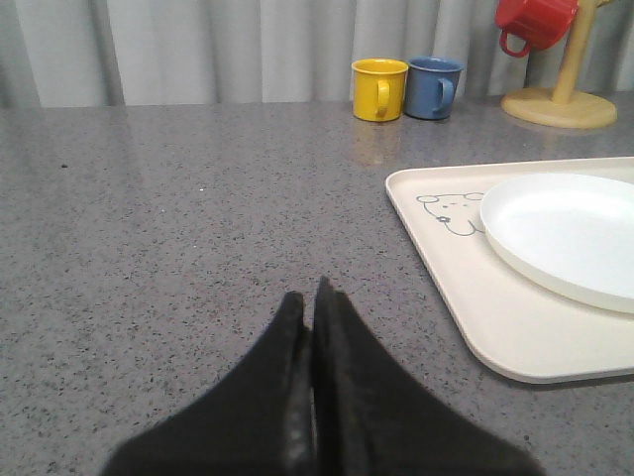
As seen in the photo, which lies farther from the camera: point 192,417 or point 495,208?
point 495,208
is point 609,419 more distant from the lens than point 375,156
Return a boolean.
False
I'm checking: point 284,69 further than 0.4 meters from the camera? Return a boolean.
True
